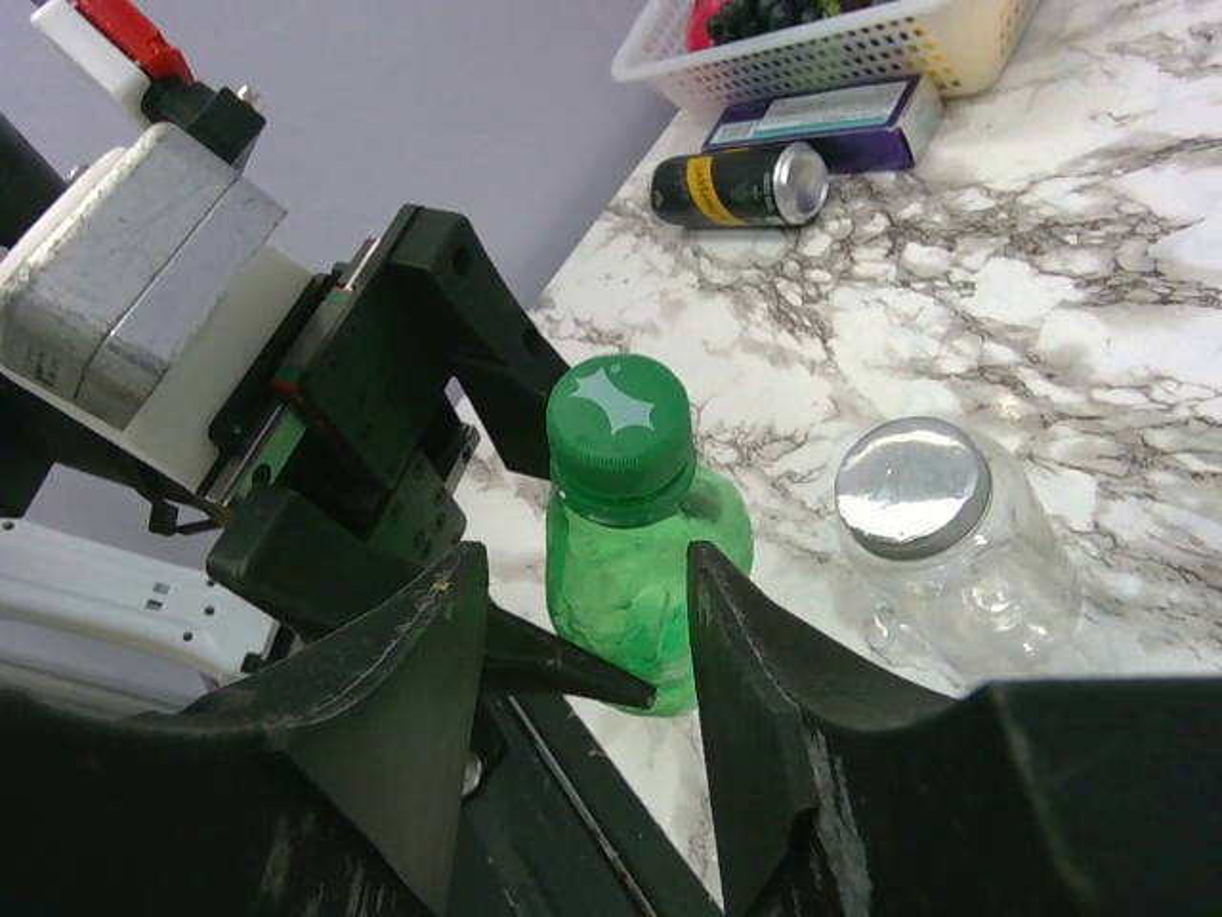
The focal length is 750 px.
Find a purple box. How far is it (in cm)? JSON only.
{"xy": [875, 125], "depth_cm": 50.4}
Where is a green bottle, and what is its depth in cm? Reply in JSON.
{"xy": [634, 495], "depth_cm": 15.2}
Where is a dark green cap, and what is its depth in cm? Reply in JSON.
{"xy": [621, 438], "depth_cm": 14.7}
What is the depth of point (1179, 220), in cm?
38.2
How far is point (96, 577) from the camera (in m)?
0.43
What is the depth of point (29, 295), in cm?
10.3
